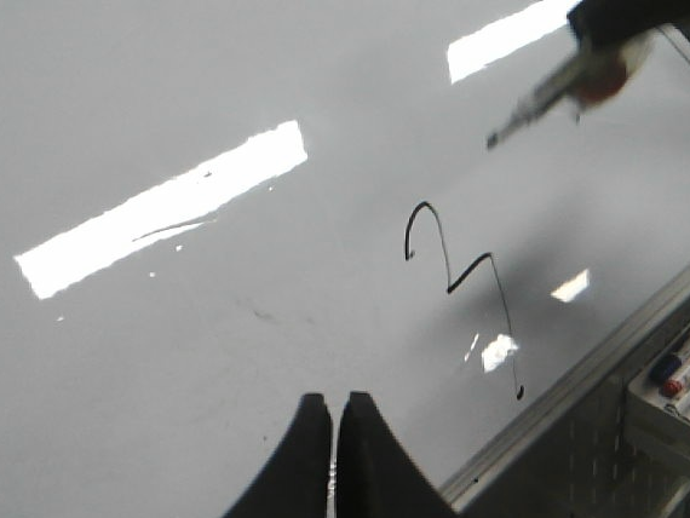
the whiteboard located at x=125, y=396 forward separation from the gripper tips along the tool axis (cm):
18.3
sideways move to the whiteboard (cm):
left 11.0
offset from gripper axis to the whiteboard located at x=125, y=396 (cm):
left 11.0 / down 10.8
